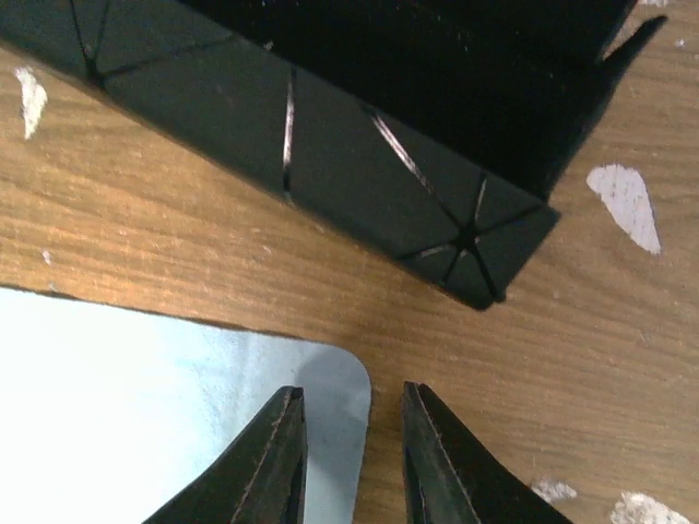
the spot at (140, 38) camera depth (cm): 6.4
the spot at (68, 230) → the spot at (662, 164) length (cm): 13.4
the spot at (213, 362) camera distance (cm): 9.9
distance camera to the spot at (68, 230) (cm): 9.9
camera-to-spot at (662, 164) distance (cm): 9.1
the spot at (405, 319) distance from viewpoint (cm): 9.6
